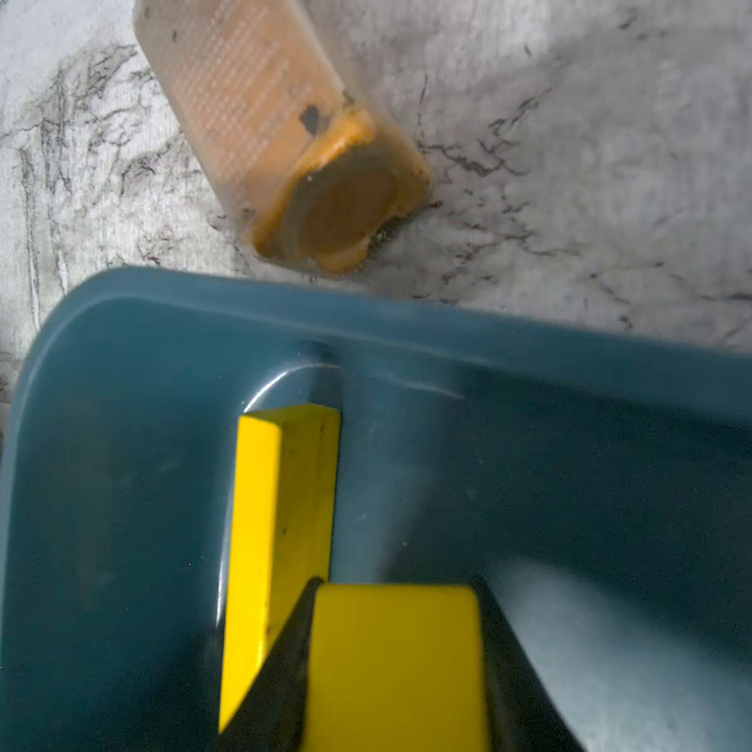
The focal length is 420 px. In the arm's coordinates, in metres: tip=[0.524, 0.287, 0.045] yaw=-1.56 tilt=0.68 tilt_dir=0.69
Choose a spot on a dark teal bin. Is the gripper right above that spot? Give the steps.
Dark teal bin: at (731, 528)
Going straight down, the gripper lands at: (437, 564)
Offset right in the picture ≈ 0.066 m
Offset up in the picture ≈ 0.019 m
Picture right, in the arm's axes = (cos(yaw), sin(yaw)) = (cos(-1.56), sin(-1.56)) = (0.011, -1.000)
Picture up, in the arm's axes = (-sin(yaw), cos(yaw)) = (1.000, 0.011)
Move = offset right · picture right + offset up · picture up = 0.066 · (0.011, -1.000) + 0.019 · (1.000, 0.011) = (0.020, -0.066) m
Target = tip + move = (0.524, 0.287) + (0.020, -0.066) = (0.544, 0.221) m
Distance to move = √(0.020² + (-0.066)²) = 0.069 m
Lined up (within 0.02 m)? 0.069 ≥ 0.02, so no
